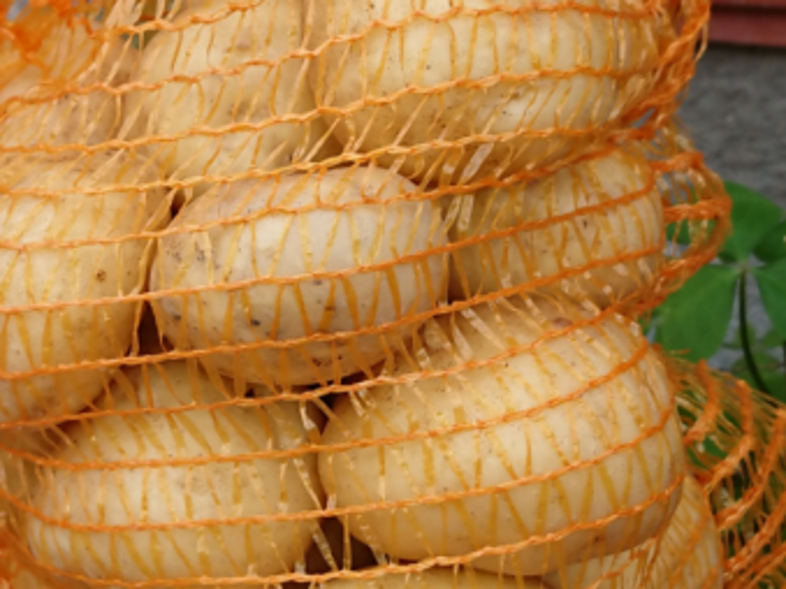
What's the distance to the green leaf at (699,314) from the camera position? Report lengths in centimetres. 45.3cm
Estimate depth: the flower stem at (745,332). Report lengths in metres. 0.461m
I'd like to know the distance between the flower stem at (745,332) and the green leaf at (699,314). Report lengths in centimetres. 1.7cm
